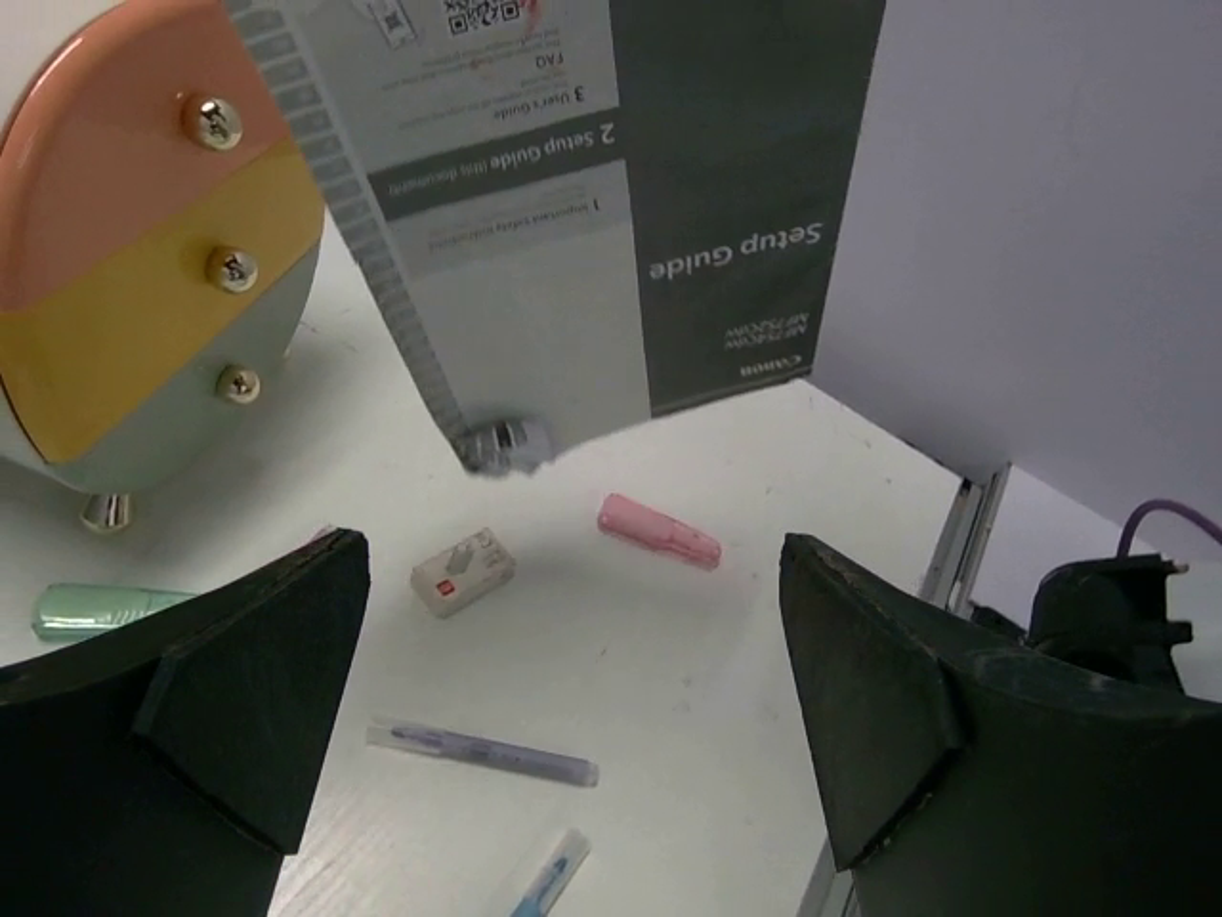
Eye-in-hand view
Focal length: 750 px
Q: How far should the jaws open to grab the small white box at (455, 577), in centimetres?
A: 3.4 cm
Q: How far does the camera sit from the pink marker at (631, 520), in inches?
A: 19.6 in
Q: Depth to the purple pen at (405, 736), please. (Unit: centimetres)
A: 37.2 cm
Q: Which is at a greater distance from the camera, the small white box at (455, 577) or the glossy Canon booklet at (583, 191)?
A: the small white box
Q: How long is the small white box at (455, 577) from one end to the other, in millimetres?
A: 56 mm
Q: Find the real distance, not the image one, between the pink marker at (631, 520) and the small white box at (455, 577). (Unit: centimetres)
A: 12.8 cm
